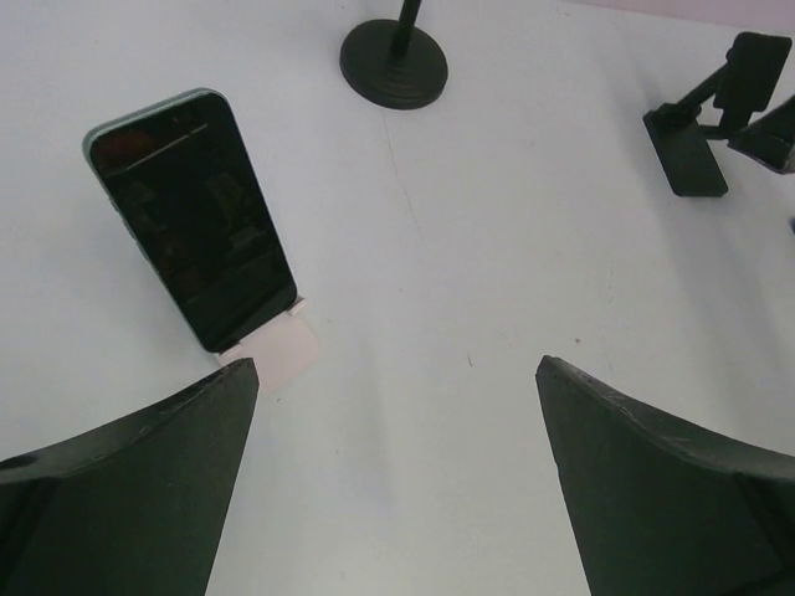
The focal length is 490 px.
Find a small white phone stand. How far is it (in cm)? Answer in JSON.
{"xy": [280, 352], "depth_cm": 36.1}
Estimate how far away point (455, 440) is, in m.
0.369
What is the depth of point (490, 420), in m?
0.382
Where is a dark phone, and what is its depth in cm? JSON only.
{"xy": [188, 217], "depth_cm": 25.1}
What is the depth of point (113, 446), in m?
0.082
